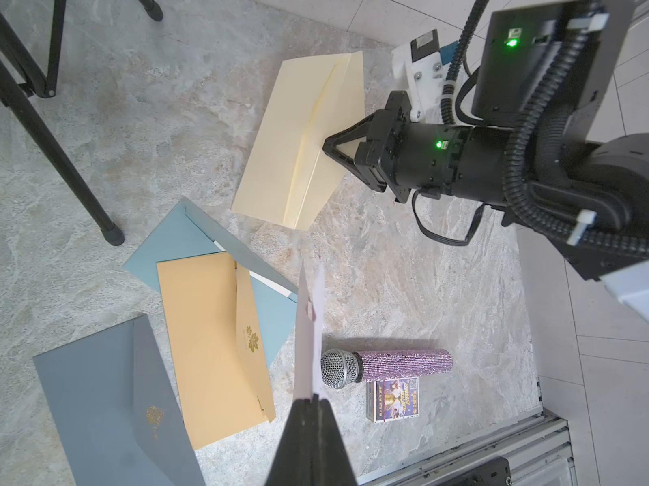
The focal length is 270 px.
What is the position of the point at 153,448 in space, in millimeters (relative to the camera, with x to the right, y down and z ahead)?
(-195, 220, 292)

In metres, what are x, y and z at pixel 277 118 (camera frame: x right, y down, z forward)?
(-0.065, -0.158, 0.373)

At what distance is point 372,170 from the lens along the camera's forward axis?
26.6 cm

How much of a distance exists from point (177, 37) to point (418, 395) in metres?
0.626

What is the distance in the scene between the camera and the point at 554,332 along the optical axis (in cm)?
62.3

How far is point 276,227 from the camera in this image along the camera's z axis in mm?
395

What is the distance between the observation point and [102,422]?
276 mm

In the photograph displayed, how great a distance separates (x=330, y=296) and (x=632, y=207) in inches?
12.47

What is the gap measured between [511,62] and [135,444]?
1.544 feet

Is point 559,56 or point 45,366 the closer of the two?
point 559,56

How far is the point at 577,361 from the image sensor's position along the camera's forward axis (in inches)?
23.12

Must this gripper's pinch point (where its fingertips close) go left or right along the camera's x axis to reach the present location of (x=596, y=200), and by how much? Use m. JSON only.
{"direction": "right", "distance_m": 0.167}

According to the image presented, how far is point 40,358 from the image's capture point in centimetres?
26.4

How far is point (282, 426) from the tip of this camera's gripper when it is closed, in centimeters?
32.4

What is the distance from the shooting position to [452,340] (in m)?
0.505

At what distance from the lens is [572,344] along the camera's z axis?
0.594 metres

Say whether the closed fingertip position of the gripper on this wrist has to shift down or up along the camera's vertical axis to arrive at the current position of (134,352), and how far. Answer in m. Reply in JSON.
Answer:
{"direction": "down", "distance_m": 0.063}

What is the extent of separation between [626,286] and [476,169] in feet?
0.385

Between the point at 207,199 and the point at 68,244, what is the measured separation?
0.511 feet

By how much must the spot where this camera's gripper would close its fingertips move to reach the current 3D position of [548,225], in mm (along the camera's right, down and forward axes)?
(150, -65, 91)

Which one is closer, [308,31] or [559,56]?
[559,56]

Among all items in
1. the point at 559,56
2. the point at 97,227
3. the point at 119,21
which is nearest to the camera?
the point at 559,56

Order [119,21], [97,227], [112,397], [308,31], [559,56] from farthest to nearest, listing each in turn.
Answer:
1. [308,31]
2. [119,21]
3. [97,227]
4. [112,397]
5. [559,56]

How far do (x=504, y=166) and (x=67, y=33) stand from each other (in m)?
0.484

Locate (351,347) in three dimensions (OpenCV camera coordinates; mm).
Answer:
(41, 153, 417)

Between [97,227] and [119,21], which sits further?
[119,21]

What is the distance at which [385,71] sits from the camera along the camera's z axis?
53.3 cm
